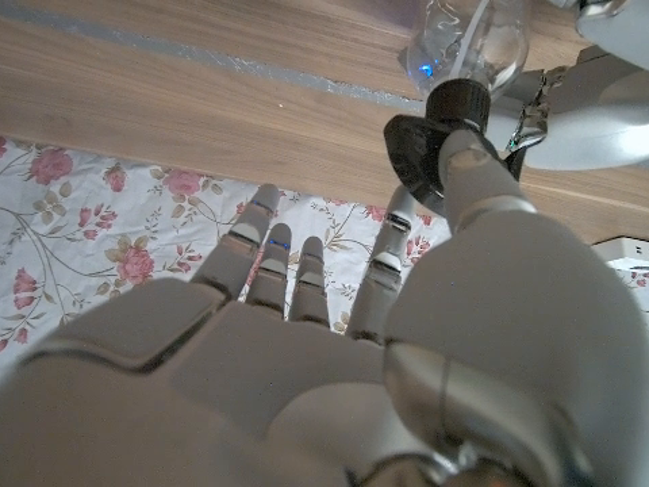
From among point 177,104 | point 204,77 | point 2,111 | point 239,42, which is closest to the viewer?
point 239,42

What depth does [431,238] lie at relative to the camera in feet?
2.03

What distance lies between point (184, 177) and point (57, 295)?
0.26 metres

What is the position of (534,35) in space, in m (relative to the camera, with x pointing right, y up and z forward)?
(0.187, 0.170, 0.260)

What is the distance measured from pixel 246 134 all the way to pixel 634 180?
1.917ft

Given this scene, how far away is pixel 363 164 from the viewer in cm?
47.4

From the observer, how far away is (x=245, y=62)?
329mm

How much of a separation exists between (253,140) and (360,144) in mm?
155

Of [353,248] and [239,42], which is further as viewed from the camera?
[353,248]

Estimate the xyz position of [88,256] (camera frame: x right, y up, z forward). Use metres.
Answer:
(-0.387, -0.021, 0.522)

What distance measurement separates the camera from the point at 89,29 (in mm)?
316

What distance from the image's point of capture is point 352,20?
272 mm

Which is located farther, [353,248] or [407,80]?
[353,248]

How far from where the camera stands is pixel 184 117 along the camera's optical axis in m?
0.42

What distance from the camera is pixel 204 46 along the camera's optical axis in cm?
31.7

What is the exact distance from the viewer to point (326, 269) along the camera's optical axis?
1.887 ft

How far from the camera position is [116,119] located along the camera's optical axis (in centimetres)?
44.6

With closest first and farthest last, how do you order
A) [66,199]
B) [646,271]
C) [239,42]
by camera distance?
[239,42] → [66,199] → [646,271]

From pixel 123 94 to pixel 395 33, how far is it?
334 millimetres

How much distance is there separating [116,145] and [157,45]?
0.25 metres

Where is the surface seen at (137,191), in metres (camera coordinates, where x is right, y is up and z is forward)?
(-0.329, 0.084, 0.557)

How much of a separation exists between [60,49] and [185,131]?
0.461ft
